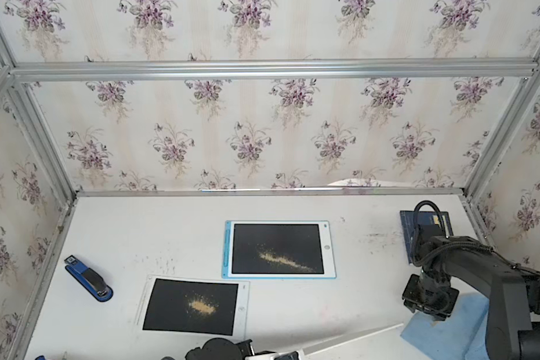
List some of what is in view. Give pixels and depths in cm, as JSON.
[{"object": "blue framed drawing tablet", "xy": [281, 249], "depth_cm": 110.6}]
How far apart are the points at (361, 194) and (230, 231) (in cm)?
42.1
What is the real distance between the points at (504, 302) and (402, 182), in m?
0.789
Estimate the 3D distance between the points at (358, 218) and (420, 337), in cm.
36.7
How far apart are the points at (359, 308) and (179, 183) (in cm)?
62.6
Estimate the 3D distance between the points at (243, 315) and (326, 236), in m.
0.322
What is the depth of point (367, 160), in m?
1.225
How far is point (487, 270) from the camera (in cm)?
60.8
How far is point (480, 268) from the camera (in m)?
0.625
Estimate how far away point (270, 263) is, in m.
1.078
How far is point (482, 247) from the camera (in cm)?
66.8
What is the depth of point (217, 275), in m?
1.055
